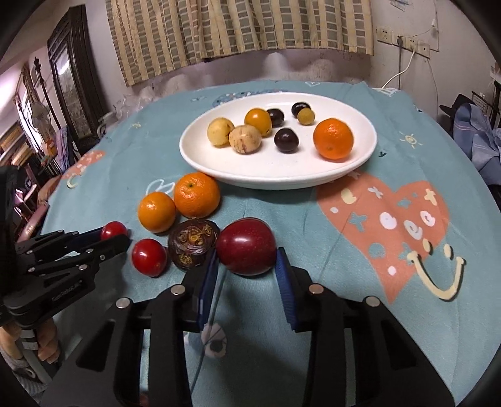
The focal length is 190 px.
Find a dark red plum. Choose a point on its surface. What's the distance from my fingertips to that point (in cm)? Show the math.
Where the fingertips would meet: pixel (249, 257), depth: about 12.9 cm
Dark red plum: pixel (246, 246), depth: about 11.3 cm
Forward = object depth - fingertip depth = 11.3 - 12.9 = -1.6 cm
Right of the fingertips: about -0.2 cm
Down from the fingertips: about -1.2 cm
Distance = sqrt(forward^2 + right^2 + down^2) = sqrt((-1.6)^2 + (-0.2)^2 + (-1.2)^2) = 2.0 cm
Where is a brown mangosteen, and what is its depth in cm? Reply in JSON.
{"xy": [193, 243], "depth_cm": 13.9}
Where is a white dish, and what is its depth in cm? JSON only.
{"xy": [369, 146], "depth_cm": 16.5}
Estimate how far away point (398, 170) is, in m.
0.173
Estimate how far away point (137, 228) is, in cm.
18.4
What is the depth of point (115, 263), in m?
0.157
